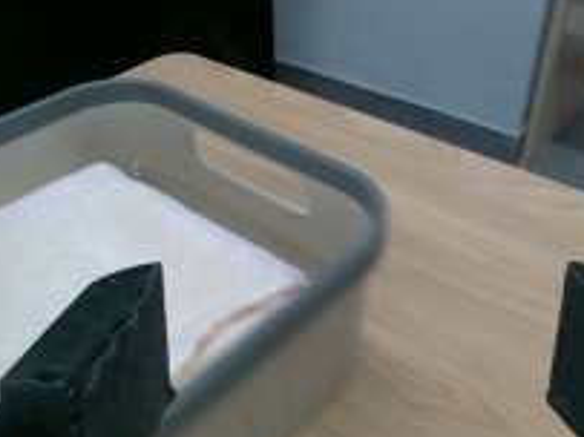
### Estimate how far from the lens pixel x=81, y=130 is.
13.2 in

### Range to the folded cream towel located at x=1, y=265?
10.4 in

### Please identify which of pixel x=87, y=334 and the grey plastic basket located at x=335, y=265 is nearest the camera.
pixel x=87, y=334

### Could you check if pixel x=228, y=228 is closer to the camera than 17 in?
yes

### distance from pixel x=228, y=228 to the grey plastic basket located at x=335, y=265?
4.8 in

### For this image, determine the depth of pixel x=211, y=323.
9.4 in

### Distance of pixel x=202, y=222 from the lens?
11.2 in

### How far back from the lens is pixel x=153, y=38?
51.0 in

